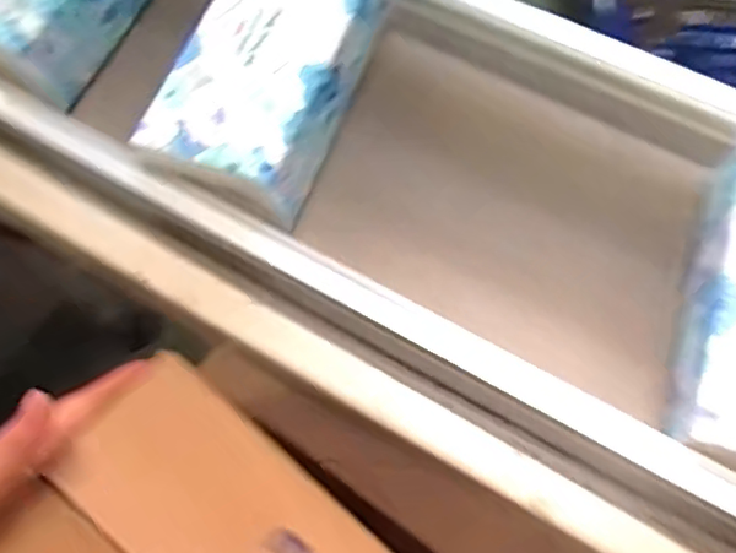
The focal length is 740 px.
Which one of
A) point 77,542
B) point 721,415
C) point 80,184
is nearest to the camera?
point 721,415

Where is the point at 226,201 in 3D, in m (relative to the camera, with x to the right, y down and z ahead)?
(-0.079, -0.042, 0.415)

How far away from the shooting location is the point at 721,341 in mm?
354

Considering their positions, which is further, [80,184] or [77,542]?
[80,184]

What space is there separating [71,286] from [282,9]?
738 mm

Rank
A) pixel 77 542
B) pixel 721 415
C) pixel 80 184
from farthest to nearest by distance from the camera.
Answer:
pixel 80 184, pixel 77 542, pixel 721 415

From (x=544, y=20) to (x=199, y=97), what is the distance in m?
0.233

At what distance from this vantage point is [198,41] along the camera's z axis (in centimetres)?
42.8

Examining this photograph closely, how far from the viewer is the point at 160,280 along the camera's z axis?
1.537 ft

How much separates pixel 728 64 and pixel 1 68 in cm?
127.7

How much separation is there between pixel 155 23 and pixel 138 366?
9.09 inches

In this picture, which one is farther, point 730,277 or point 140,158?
point 140,158

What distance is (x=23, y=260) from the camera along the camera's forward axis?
3.161 feet

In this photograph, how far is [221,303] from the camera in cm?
45.1

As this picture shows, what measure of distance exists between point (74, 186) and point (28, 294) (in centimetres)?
60.0

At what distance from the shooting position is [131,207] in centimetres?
46.0

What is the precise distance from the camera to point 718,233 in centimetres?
38.7

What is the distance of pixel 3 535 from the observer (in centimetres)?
40.6

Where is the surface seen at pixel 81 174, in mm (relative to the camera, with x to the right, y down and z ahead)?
(-176, -63, 463)

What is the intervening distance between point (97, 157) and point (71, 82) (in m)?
0.068

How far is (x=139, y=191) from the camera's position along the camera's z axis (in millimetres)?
447

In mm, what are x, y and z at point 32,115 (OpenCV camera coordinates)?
(-206, -100, 462)

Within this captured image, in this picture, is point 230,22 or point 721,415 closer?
point 721,415
